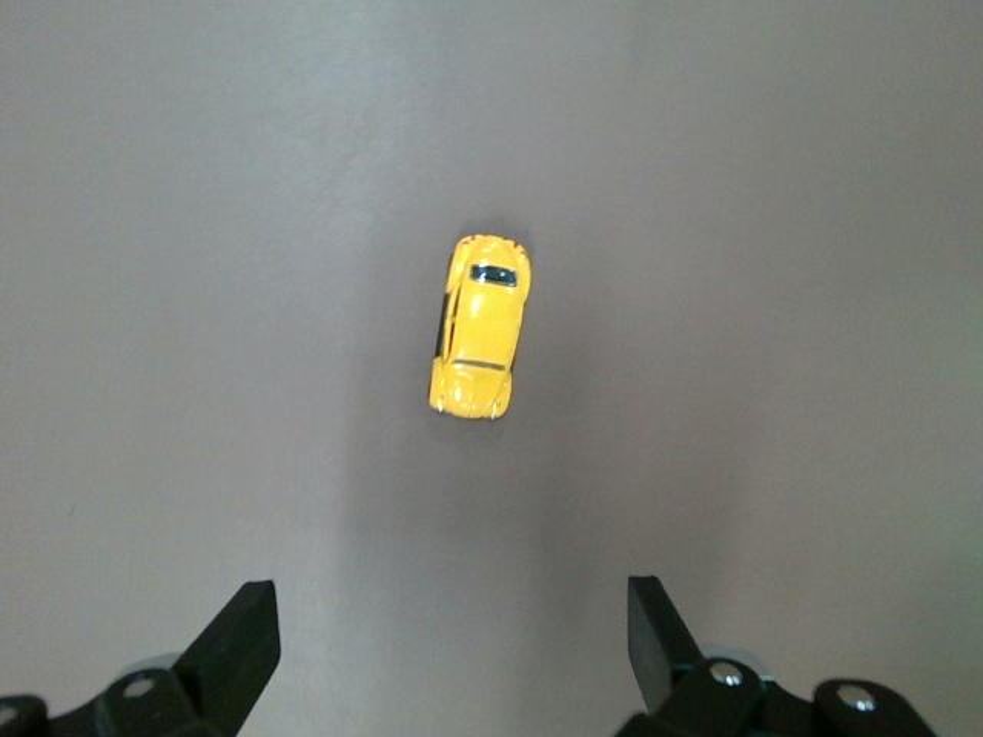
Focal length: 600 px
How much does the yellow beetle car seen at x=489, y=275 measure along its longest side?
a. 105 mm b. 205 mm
a
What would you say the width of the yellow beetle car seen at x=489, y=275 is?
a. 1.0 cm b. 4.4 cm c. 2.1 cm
b
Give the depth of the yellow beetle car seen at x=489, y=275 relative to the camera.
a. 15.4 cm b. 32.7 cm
b
